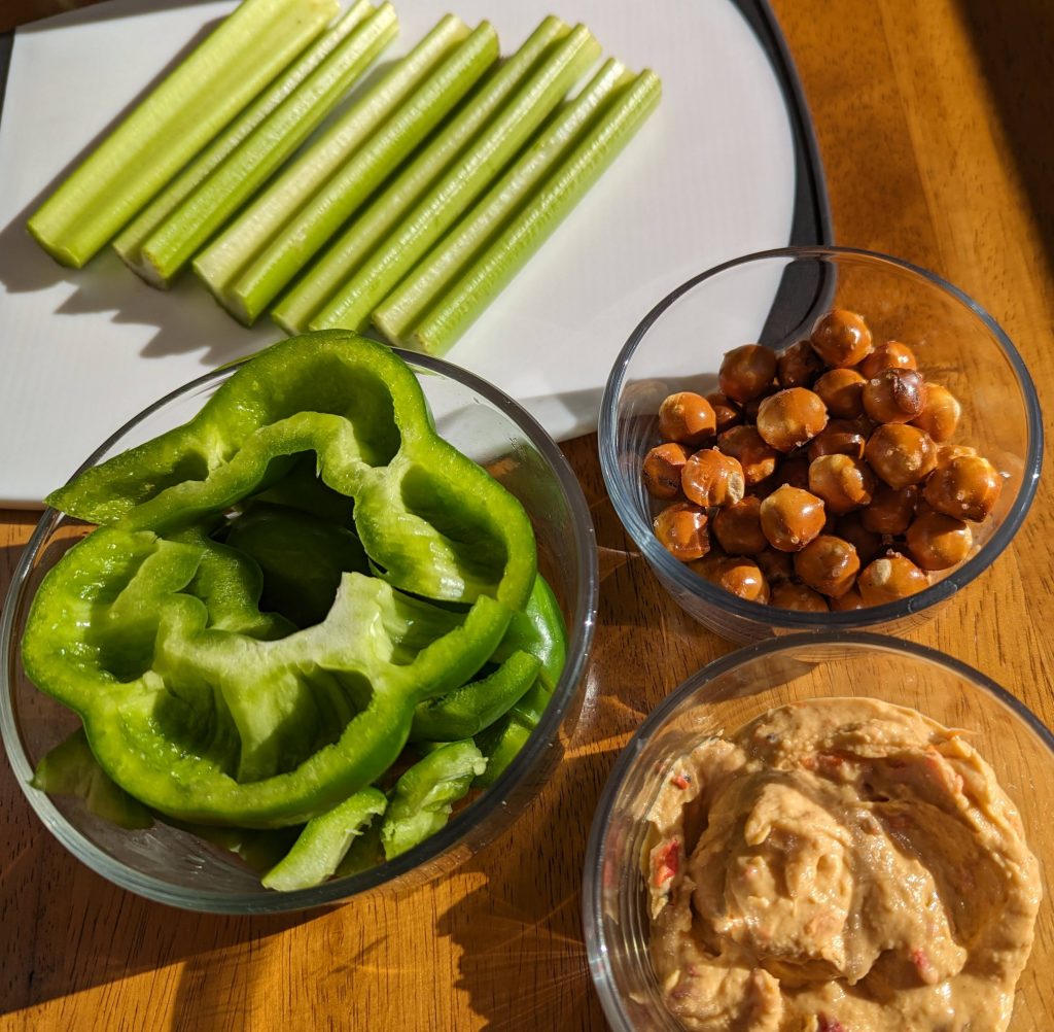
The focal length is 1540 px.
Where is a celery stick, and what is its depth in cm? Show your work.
Pixel: (410, 183)
Edge pixels: (280, 325), (559, 19)
Apparent span = √((559 - 280)² + (325 - 19)²) = 414 px
True span ≈ 9.6 cm
Distance from the camera = focal length × true span / apparent span = 1540 × 9.6 / 414 = 35.7 cm
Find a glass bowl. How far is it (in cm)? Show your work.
Pixel: (777, 323)
Edge pixels: (600, 412), (1033, 397)
Apparent span = √((1033 - 600)² + (412 - 397)²) = 433 px
True span ≈ 9.1 cm
Distance from the camera = focal length × true span / apparent span = 1540 × 9.1 / 433 = 32.4 cm
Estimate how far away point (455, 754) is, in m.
0.269
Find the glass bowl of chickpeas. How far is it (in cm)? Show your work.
Pixel: (818, 441)
Edge pixels: (600, 450), (1040, 435)
Apparent span = √((1040 - 600)² + (450 - 435)²) = 440 px
True span ≈ 8.8 cm
Distance from the camera = focal length × true span / apparent span = 1540 × 8.8 / 440 = 30.8 cm
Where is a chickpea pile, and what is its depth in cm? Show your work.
Pixel: (819, 475)
Edge pixels: (642, 472), (999, 478)
Apparent span = √((999 - 642)² + (478 - 472)²) = 357 px
True span ≈ 7.0 cm
Distance from the camera = focal length × true span / apparent span = 1540 × 7.0 / 357 = 30.2 cm
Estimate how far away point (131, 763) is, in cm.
25.7
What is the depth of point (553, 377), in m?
0.344
